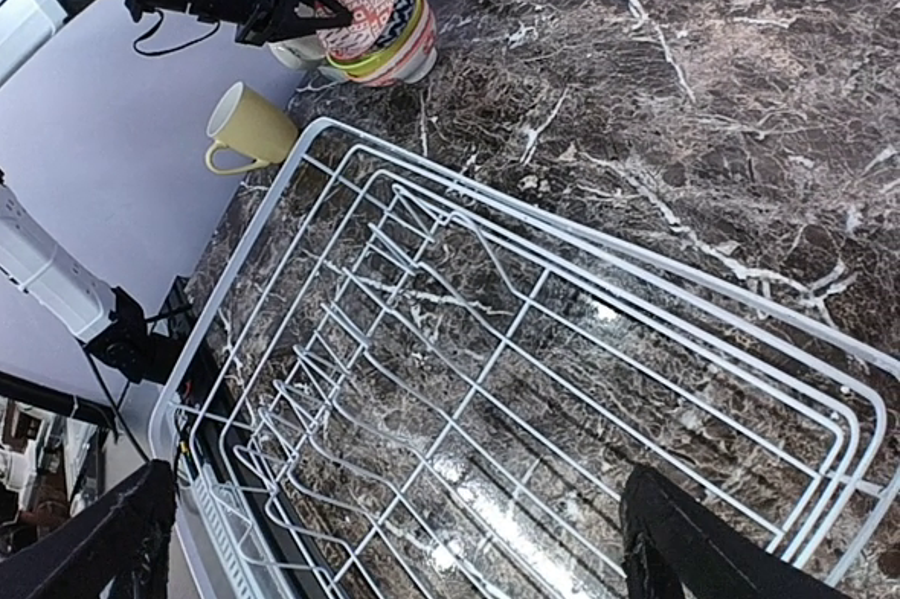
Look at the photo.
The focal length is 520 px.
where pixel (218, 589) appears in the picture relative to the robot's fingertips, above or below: below
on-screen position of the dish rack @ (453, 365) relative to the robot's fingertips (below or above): above
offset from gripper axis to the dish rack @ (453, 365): 0.037 m right, 0.142 m down
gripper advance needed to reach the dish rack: 0.215 m
